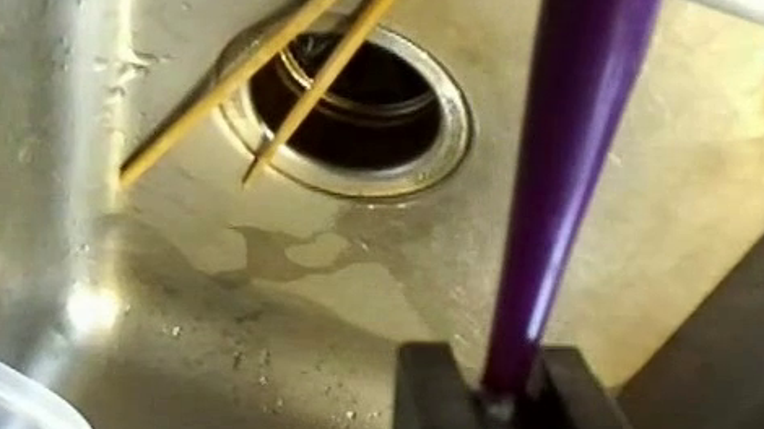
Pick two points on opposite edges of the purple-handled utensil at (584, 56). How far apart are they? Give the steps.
Physical size ~ 1.2 cm
Endpoints: (533, 43), (640, 70)
Size in pixels = sqrt((640 - 533)**2 + (70 - 43)**2) = 110 px
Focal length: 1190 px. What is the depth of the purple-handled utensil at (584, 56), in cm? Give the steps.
Depth = focal length * physical size / size in pixels = 1190 * 1.2 / 110 = 13.0 cm
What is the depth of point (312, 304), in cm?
67.5
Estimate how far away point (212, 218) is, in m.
0.633
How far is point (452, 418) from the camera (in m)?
0.147
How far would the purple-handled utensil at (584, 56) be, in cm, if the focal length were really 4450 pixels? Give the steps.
Depth = focal length * physical size / size in pixels = 4450 * 1.2 / 110 = 48.5 cm
